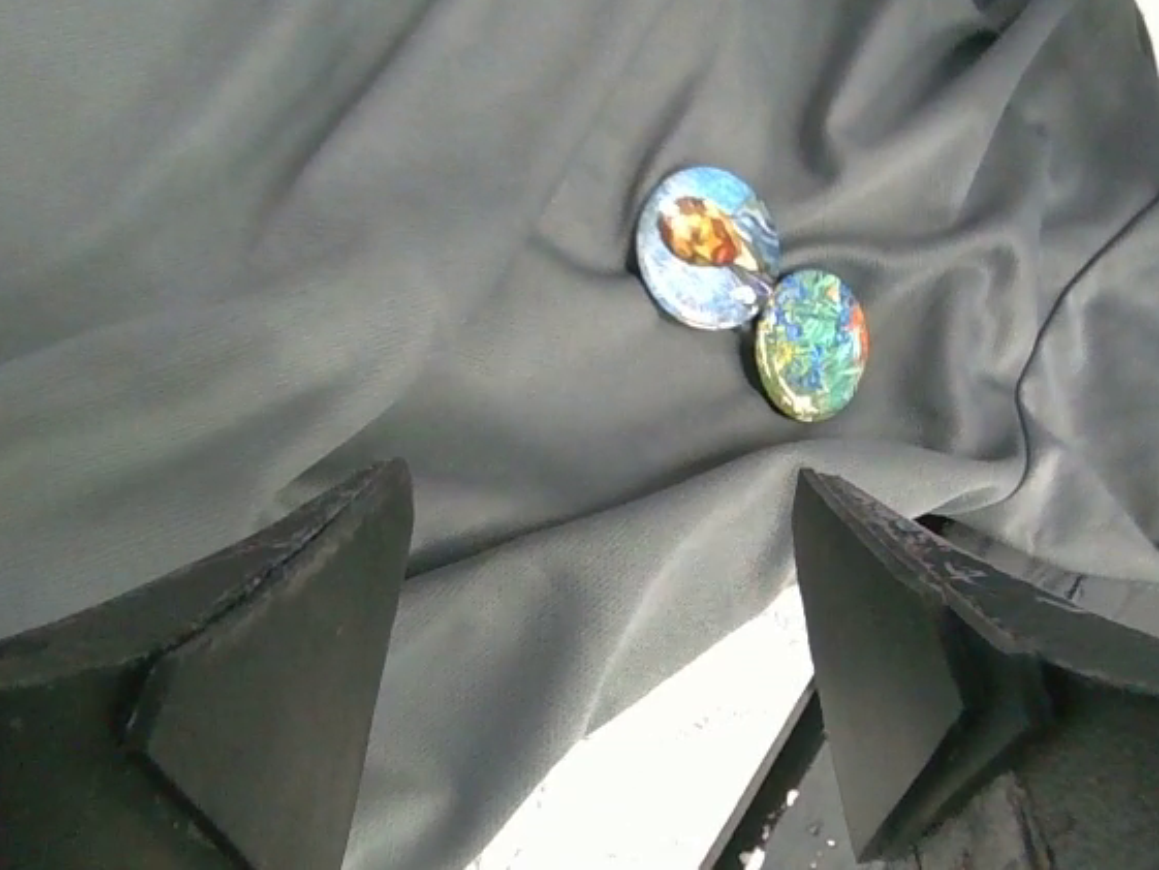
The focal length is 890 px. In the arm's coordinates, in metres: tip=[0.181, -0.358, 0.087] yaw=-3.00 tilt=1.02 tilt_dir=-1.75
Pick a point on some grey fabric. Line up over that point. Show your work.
Grey fabric: at (205, 147)
Spot straight below the gripper: (464, 480)
Offset right in the image ≈ -0.061 m
Offset up in the image ≈ 0.070 m
Image right, in the arm's axes = (cos(yaw), sin(yaw)) = (cos(-3.00), sin(-3.00)) = (-0.990, -0.141)
Image up, in the arm's axes = (-sin(yaw), cos(yaw)) = (0.141, -0.990)
Move = offset right * image right + offset up * image up = -0.061 * (-0.990, -0.141) + 0.070 * (0.141, -0.990) = (0.070, -0.061) m
Target = tip + move = (0.181, -0.358) + (0.070, -0.061) = (0.251, -0.419) m
Length of the move = sqrt(0.070^2 + (-0.061)^2) = 0.093 m
Lined up before moving (within 0.02 m)? 0.093 >= 0.02, so no
